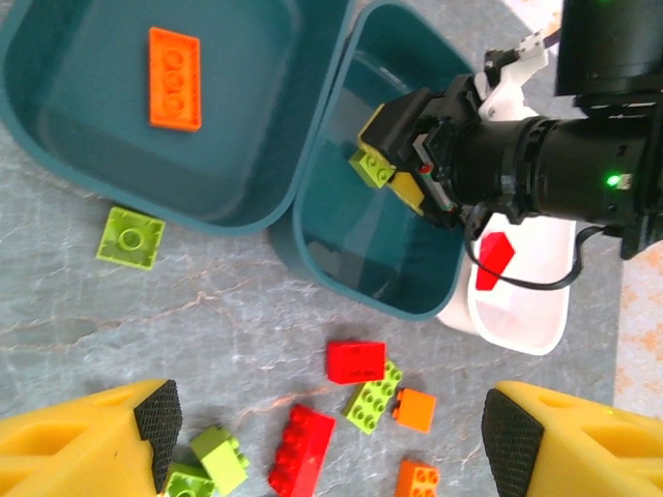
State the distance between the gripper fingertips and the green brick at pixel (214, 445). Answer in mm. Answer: Estimated at 206 millimetres.
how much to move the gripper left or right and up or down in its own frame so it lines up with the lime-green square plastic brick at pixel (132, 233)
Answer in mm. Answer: You'd move 124 millimetres to the left and 29 millimetres down.
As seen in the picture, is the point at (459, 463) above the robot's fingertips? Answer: No.
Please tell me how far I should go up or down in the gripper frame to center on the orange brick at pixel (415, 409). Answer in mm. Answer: In the end effector's frame, the vertical correction needed to align with the orange brick at pixel (415, 409) is 219 millimetres down.
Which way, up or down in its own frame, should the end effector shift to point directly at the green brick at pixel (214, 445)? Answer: In the end effector's frame, the vertical direction toward the green brick at pixel (214, 445) is down.
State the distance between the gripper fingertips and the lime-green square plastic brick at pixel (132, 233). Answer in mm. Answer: Estimated at 204 millimetres.
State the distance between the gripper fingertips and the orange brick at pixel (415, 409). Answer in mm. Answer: Estimated at 307 millimetres.
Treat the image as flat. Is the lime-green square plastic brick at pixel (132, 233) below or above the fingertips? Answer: The lime-green square plastic brick at pixel (132, 233) appears above the fingertips in the image.
